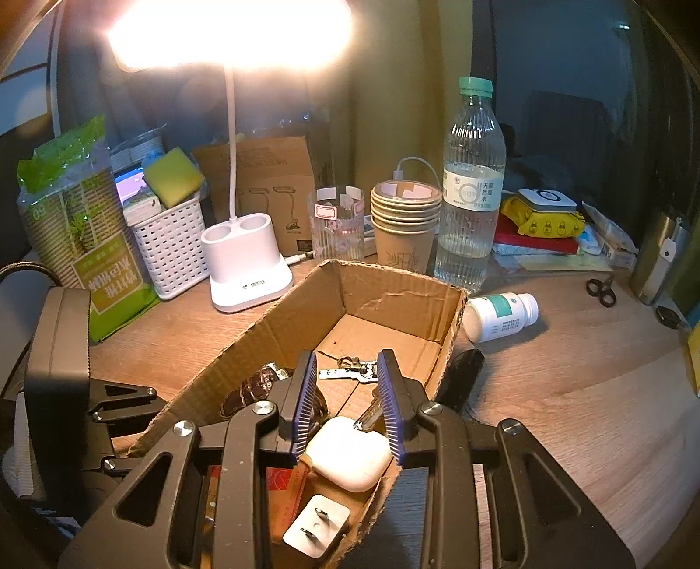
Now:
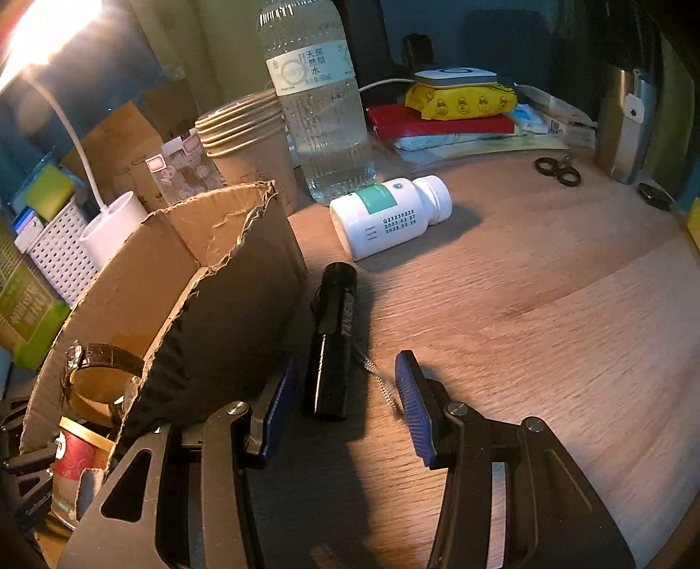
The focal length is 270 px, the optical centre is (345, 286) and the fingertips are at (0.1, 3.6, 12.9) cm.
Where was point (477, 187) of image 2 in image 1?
[546, 300]
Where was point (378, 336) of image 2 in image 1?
[487, 395]
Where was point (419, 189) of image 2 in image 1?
[524, 305]
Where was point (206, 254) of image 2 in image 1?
[359, 307]
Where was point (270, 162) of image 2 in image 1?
[423, 248]
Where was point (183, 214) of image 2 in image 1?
[360, 273]
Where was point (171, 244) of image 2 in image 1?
[333, 289]
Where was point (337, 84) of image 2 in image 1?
[492, 212]
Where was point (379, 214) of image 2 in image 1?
[502, 318]
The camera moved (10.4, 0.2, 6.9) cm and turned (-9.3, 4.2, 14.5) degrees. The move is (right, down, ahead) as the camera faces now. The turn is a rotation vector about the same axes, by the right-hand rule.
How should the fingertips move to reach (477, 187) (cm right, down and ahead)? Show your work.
In image 1: (546, 300)
Lens distortion: too large to triangulate
Depth ≈ 21.2 cm
Right of the camera ≈ 12.0 cm
Down from the camera ≈ -8.9 cm
From the fingertips = (right, down, depth) - fingertips = (12.0, -8.9, 21.2) - (0.1, 3.6, 12.9) = (11.9, -12.5, 8.3) cm
Would closing now pinch that exact spot? no
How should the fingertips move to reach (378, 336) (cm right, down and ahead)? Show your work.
In image 1: (487, 395)
Lens distortion: too large to triangulate
Depth ≈ 14.1 cm
Right of the camera = (x - centre x) × depth / focal length = (378 - 345) × 14.1 / 270 = 1.7 cm
Down from the camera = (y - centre y) × depth / focal length = (336 - 286) × 14.1 / 270 = 2.6 cm
From the fingertips = (right, down, depth) - fingertips = (1.7, 2.6, 14.1) - (0.1, 3.6, 12.9) = (1.6, -1.0, 1.2) cm
Would closing now pinch that exact spot? maybe
